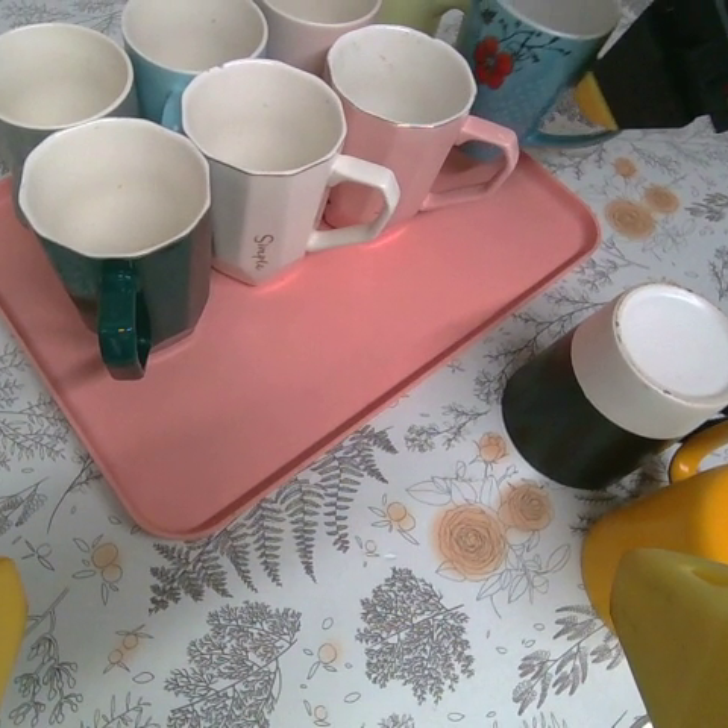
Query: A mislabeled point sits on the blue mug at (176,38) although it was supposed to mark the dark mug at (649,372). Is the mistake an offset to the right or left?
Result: Left.
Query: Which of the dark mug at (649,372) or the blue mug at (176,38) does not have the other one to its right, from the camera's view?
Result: The dark mug.
